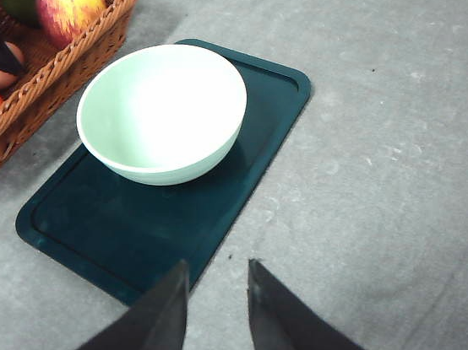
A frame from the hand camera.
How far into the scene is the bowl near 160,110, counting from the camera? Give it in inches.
It's roughly 13.9 in from the lens.
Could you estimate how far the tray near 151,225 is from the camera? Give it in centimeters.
30.8 cm from the camera.
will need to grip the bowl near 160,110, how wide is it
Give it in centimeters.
My estimate is 13.0 cm.
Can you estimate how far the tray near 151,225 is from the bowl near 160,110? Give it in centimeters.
Around 11.0 cm, point to point.
